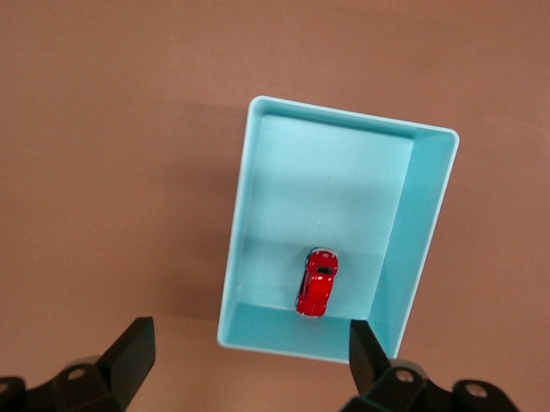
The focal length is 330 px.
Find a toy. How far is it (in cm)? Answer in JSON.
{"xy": [317, 281], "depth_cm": 47.8}
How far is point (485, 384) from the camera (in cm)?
9.7
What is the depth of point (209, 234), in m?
0.50
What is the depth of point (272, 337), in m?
0.45
